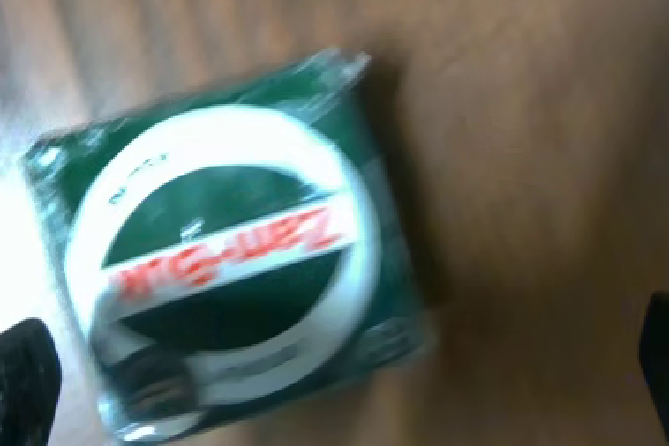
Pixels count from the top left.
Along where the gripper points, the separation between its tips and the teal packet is 2.1 centimetres.
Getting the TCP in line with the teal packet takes 2.0 centimetres left and 1.0 centimetres up.
